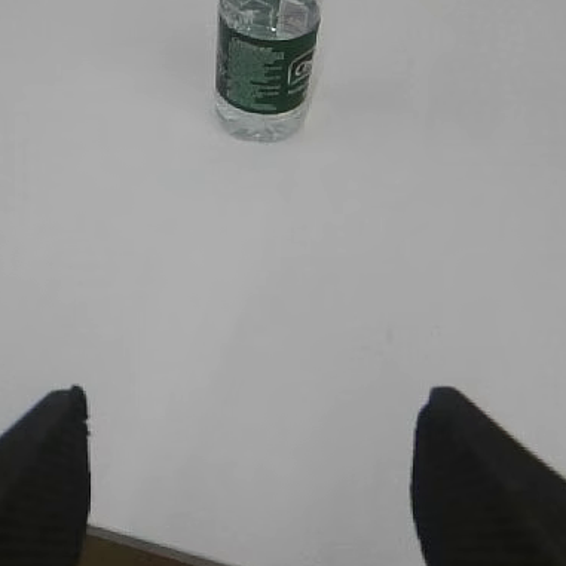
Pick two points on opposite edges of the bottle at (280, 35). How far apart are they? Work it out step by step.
True size ≈ 5.8 cm
Endpoints: (218, 33), (316, 37)
Size in the image = √((316 − 218)² + (37 − 33)²) = 98 px
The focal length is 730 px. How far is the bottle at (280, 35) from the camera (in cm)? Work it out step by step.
Depth = focal length × true size / size in the image = 730 × 5.8 / 98 = 43.2 cm
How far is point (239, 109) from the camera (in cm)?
46.2
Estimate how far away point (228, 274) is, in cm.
41.2
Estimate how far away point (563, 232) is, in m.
0.448
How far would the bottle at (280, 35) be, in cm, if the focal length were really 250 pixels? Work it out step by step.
Depth = focal length × true size / size in the image = 250 × 5.8 / 98 = 14.8 cm
